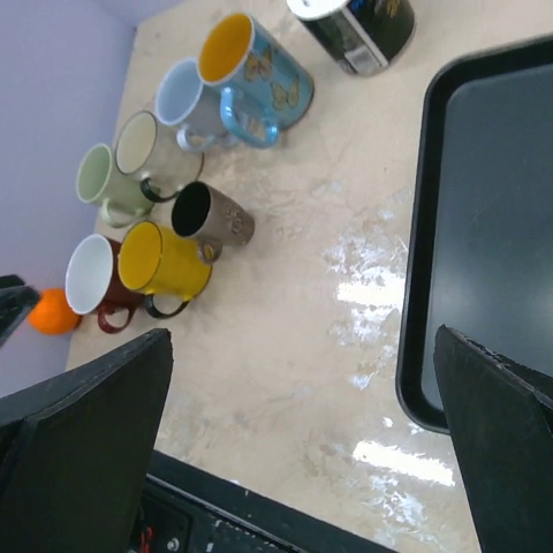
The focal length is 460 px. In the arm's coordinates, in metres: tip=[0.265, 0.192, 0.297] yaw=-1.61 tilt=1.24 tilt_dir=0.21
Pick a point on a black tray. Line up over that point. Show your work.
Black tray: at (538, 248)
Going straight down, the gripper lands at: (504, 383)
Error right in the picture ≈ 0.040 m
Error up in the picture ≈ 0.108 m
Picture right, in the arm's axes = (cos(yaw), sin(yaw)) = (cos(-1.61), sin(-1.61)) = (-0.039, -0.999)
Picture up, in the arm's axes = (-sin(yaw), cos(yaw)) = (0.999, -0.039)
Move = error right * picture right + error up * picture up = 0.040 * (-0.039, -0.999) + 0.108 * (0.999, -0.039) = (0.106, -0.044) m
Goal = tip + move = (0.265, 0.192) + (0.106, -0.044) = (0.371, 0.148) m
Length of the move = sqrt(0.106^2 + (-0.044)^2) = 0.115 m
Lined up already (within 0.02 m)? 0.115 >= 0.02, so no
